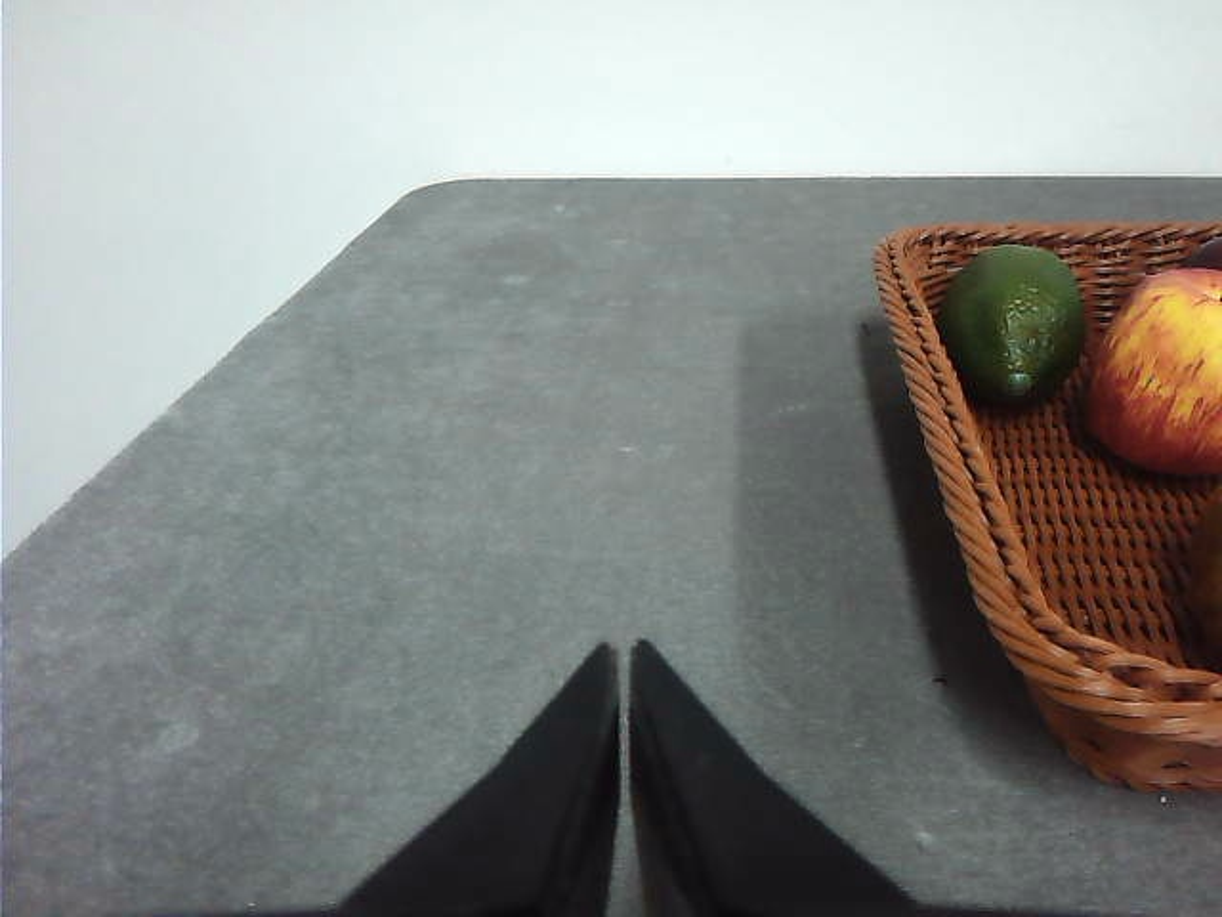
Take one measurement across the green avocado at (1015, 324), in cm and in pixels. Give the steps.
Physical size ≈ 7.2 cm
Edges: (982, 250), (1049, 398)
Apparent size = sqrt((1049 - 982)^2 + (398 - 250)^2) = 162 px
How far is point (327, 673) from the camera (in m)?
0.274
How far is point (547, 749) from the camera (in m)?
0.092
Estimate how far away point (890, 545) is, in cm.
31.5
